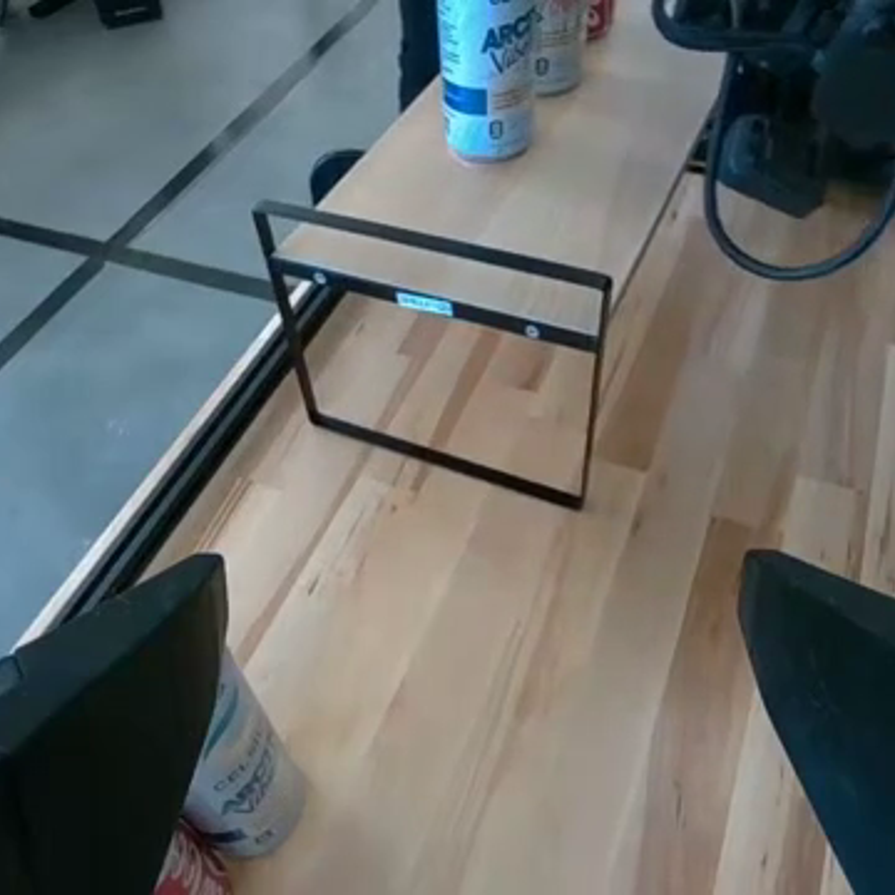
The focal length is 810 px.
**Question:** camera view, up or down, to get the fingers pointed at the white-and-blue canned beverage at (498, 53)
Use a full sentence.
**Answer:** Judging by the wrist camera, the tool tip reaches alignment with the white-and-blue canned beverage at (498, 53) by moving up.

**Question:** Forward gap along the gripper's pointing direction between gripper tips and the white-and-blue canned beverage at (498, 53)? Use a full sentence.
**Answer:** Along the gripper's pointing direction, the white-and-blue canned beverage at (498, 53) lies ahead of the fingertips by 417mm.

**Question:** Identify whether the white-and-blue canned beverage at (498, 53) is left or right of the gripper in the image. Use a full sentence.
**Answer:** To grasp the white-and-blue canned beverage at (498, 53), the jaws have to slide right.

